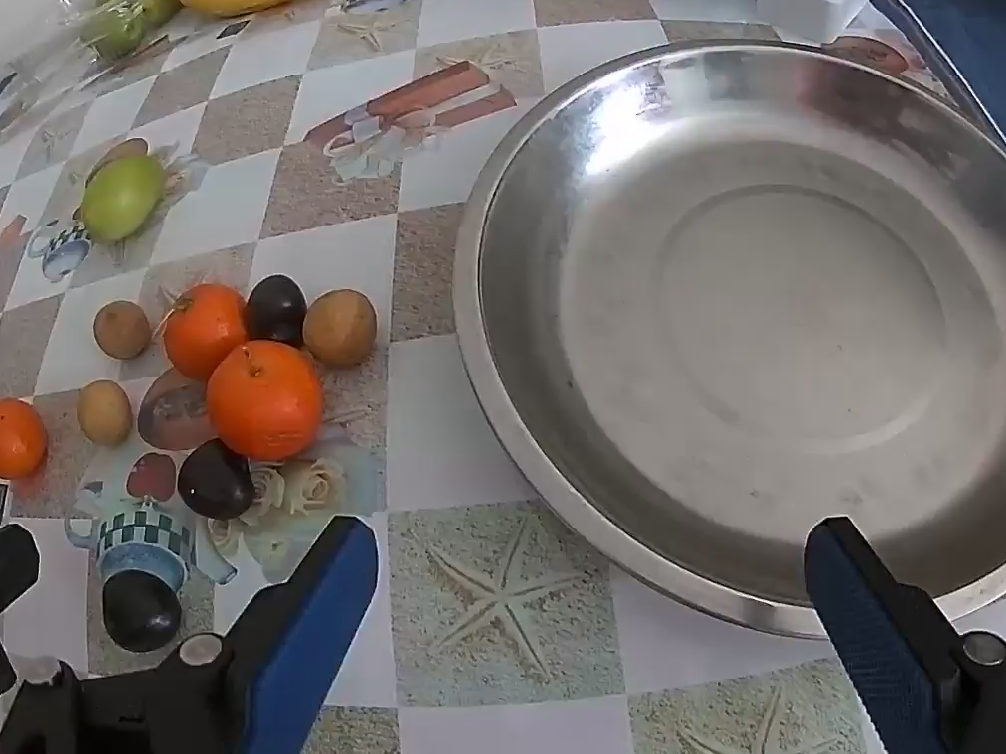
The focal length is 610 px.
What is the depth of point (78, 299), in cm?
22.9
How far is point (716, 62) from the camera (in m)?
0.232
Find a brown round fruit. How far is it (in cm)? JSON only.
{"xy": [338, 329], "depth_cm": 18.8}
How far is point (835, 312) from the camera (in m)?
0.206
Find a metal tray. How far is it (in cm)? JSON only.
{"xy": [752, 289], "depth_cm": 21.2}
